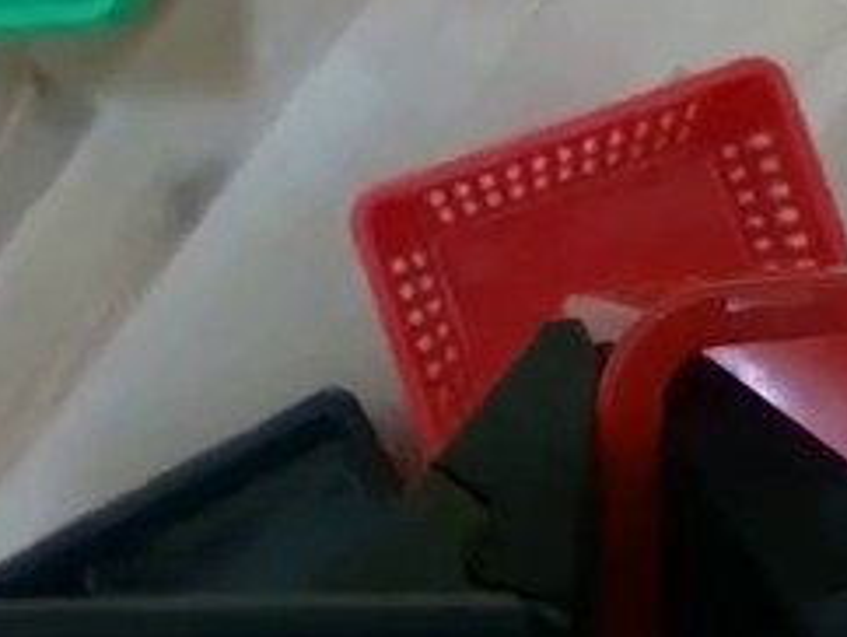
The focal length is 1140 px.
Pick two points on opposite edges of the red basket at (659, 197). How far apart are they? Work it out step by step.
Physical span ≈ 11.4 cm
Edge pixels: (384, 326), (817, 167)
Apparent span = √((817 - 384)² + (326 - 167)²) = 461 px
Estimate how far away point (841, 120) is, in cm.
34.4
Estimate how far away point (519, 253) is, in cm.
33.2
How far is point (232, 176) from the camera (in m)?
0.343
